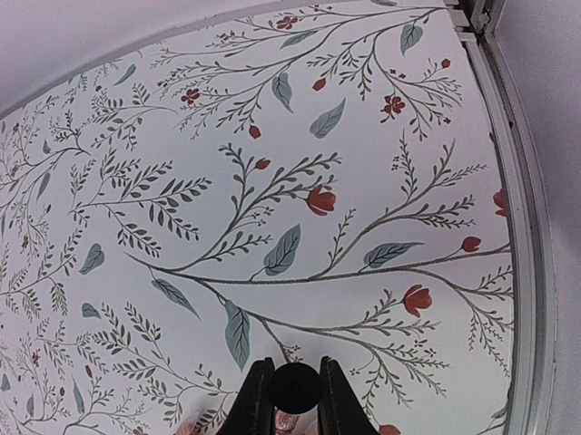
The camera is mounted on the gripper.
### Tell me how far into the scene the spot at (x=115, y=416) sits, measured from the camera. Give it in m.
~0.167 meters

### What's the depth to the spot at (x=361, y=35) in m?
~0.189 meters

### From where this photo was taken, how far away is the spot at (x=412, y=69) in m?
~0.175 meters

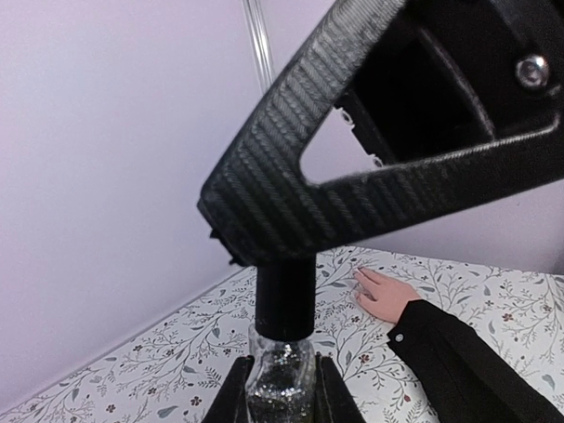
### Tell me how far into the scene the spot at (x=20, y=285) sits, measured from the camera. Give it in m.
~0.403 meters

### What's the depth to the spot at (x=154, y=335) in m?
~0.539 meters

### From where this photo was taken, how far away is the spot at (x=228, y=15) in m?
~0.680 meters

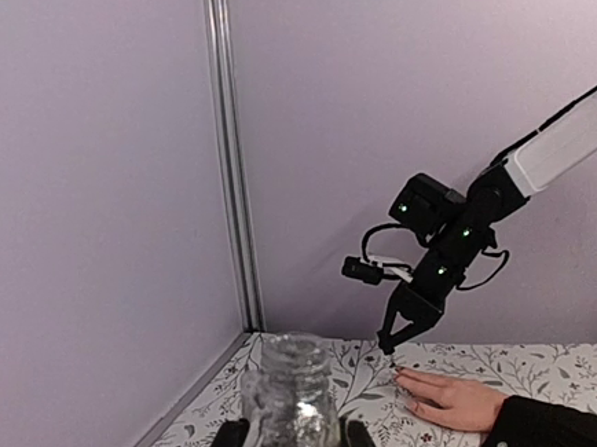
### Tell me how far into the scene the spot at (x=66, y=106) sits, measured from the camera. Give it in m.
~0.451 meters

### What's the depth to the spot at (x=145, y=169) in m?
~0.588 meters

### From where this photo was taken, how far away is the spot at (x=33, y=271) in m?
~0.413 meters

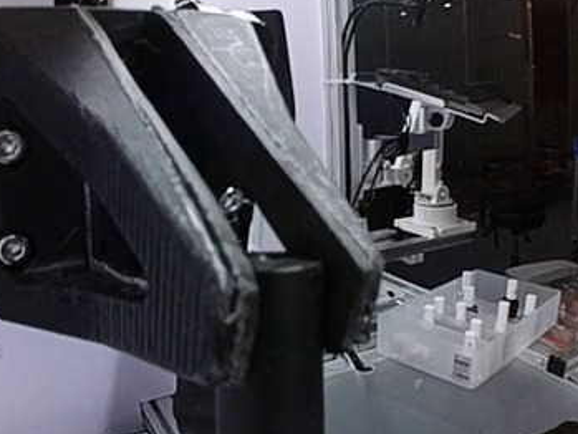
### Tell me how far into the scene the spot at (x=310, y=287) sits, measured from the camera. Give it in m.
~0.068 meters

### What's the depth to the spot at (x=553, y=376) in m?
~0.690 meters

### From where this photo was taken, how far away is the spot at (x=539, y=403) in m?
~0.631 meters

